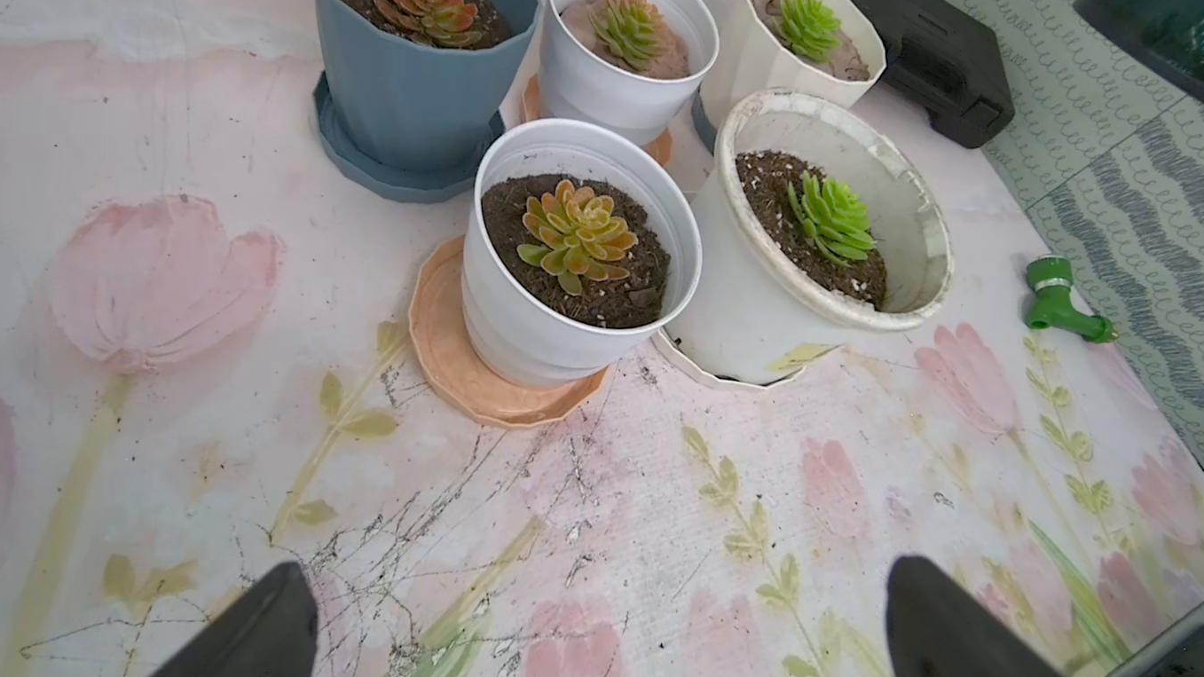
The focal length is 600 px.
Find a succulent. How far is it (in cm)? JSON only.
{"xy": [568, 218], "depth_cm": 31.6}
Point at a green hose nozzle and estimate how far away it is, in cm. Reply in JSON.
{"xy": [1052, 310], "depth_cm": 60.8}
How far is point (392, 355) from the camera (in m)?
0.37
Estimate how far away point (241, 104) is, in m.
0.41
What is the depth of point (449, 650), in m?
0.30
